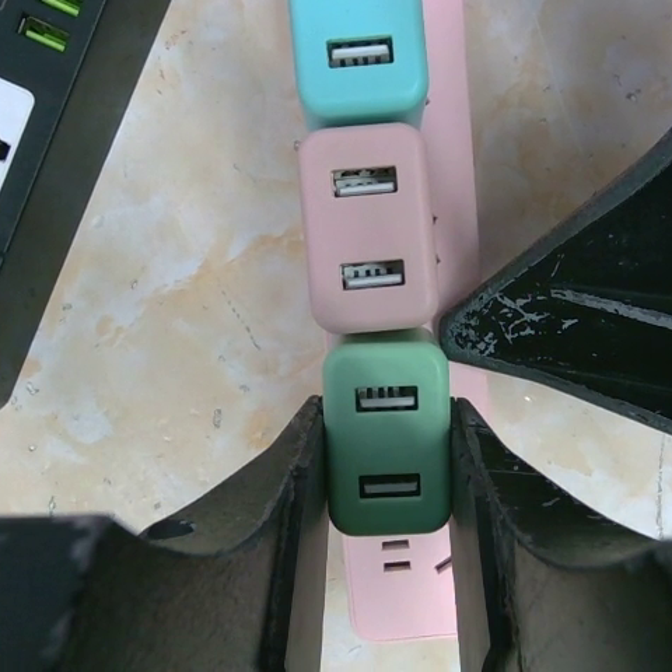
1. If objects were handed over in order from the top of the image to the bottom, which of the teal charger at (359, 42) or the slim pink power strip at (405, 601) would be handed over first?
the teal charger
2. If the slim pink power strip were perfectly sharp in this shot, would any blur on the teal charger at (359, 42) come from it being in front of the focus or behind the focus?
in front of the focus
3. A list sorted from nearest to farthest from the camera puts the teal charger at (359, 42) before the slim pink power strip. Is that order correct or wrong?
correct
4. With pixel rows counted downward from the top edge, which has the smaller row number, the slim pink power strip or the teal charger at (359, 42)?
the teal charger
